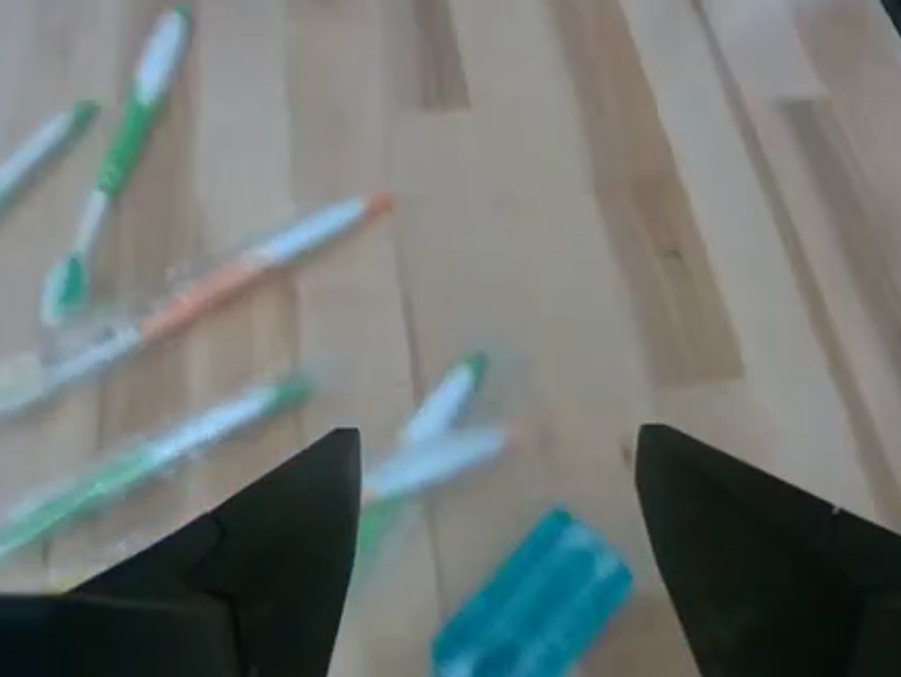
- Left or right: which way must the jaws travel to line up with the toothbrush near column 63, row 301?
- Left
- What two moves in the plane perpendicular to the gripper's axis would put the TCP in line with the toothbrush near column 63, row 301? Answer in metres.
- 0.168 metres left, then 0.027 metres down
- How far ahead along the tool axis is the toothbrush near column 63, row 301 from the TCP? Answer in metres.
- 0.166 metres
